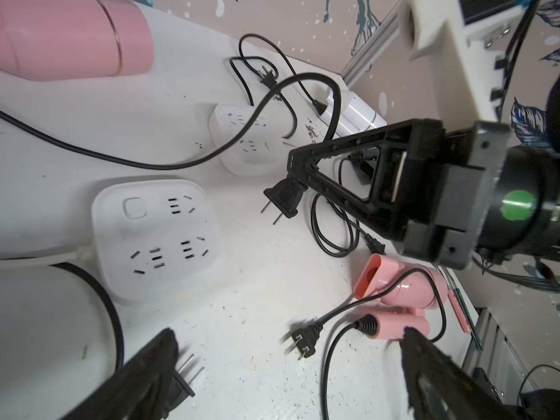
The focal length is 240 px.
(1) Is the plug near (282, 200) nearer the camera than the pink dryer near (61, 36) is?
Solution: yep
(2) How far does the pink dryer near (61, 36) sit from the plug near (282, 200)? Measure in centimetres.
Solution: Just about 23.9 centimetres.
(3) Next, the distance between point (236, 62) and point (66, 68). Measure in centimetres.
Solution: The distance is about 27.1 centimetres.
